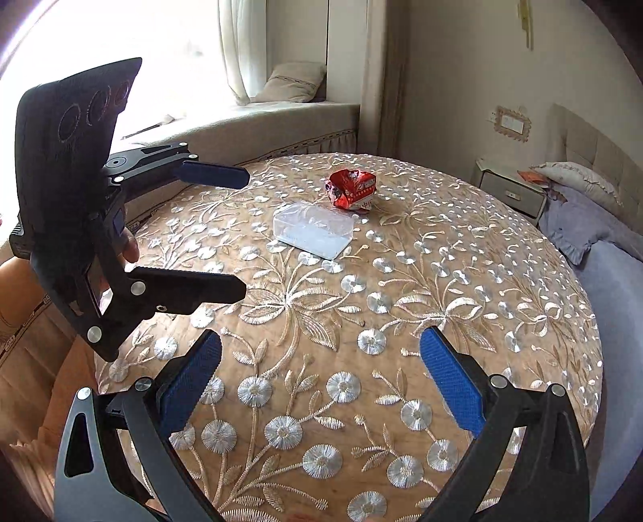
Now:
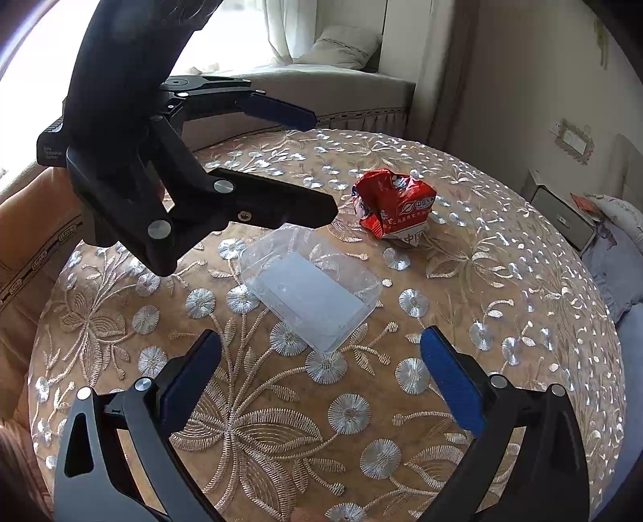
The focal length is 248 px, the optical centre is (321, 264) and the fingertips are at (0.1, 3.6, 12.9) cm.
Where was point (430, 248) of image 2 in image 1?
[380, 212]
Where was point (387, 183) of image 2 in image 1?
[346, 176]
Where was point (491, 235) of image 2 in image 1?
[425, 201]
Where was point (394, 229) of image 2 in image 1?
[355, 200]
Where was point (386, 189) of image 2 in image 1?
[346, 179]
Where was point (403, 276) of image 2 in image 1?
[365, 226]
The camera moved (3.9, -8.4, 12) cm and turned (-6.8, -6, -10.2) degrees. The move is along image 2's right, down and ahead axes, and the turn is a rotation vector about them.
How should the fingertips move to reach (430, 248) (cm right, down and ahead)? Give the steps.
Match in image 1: (380, 212)
Lens distortion: small
Without the rotation = (380, 212) rotated by (6.8, 6, 10.2) degrees = (422, 193)
Shift in y = 193 - 248 = -55 px
Pixels from centre = 193 - 264 = -71 px
Depth = (focal length · move down - pixels from centre · move ahead) / shift = (248 · (-8.4) - (-71) · 12) / (-55) = (-2083.2 - (-852)) / (-55) = -1231.2 / (-55) = 22.4 cm
Right of the camera ≈ 10.7 cm
Down from the camera ≈ -1.5 cm
Offset = (right, down, depth) - fingertips = (10.7, -1.5, 22.4) - (0.1, 3.6, 12.9) = (10.6, -5.1, 9.5) cm
Between the fingers? no
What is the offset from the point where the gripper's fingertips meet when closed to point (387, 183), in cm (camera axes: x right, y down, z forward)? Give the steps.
Match in image 1: (346, 176)
Lens distortion: too large to triangulate
Depth by eye ≈ 18.1 cm
Right of the camera ≈ 5.2 cm
Down from the camera ≈ -6.3 cm
Offset = (right, down, depth) - fingertips = (5.2, -6.3, 18.1) - (0.1, 3.6, 12.9) = (5.1, -9.9, 5.2) cm
Between the fingers? no
